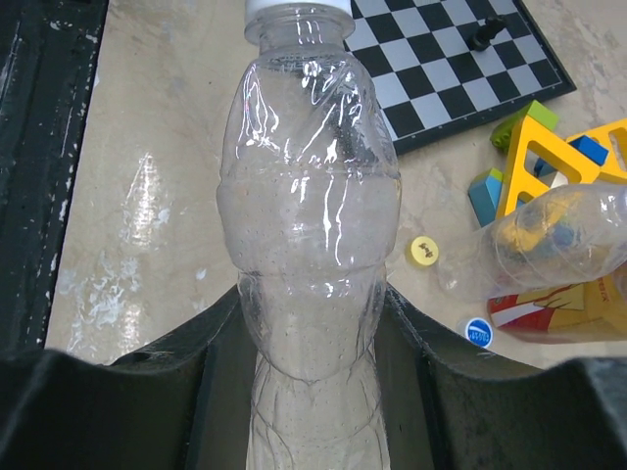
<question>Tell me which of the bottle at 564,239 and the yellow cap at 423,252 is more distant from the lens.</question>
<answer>the yellow cap</answer>
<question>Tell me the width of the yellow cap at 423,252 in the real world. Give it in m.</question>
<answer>0.028m</answer>
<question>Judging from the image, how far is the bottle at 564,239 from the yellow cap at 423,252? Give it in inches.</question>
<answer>5.7in</answer>
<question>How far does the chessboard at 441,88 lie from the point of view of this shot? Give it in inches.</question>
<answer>16.3in</answer>
